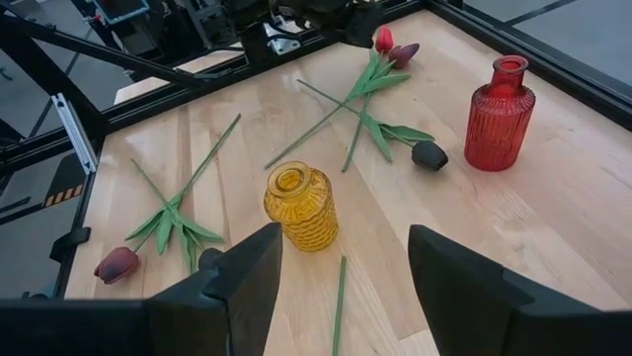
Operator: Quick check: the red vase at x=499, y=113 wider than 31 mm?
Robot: Yes.
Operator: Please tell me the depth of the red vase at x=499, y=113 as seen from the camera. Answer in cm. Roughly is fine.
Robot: 32 cm.
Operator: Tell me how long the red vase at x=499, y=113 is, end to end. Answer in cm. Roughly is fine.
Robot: 13 cm.
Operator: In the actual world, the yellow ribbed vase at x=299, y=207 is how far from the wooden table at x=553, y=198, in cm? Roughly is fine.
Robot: 27 cm.
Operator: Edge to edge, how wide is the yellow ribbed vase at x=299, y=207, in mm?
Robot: 68 mm.
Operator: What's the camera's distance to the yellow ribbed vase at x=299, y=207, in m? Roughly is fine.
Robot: 0.31 m.
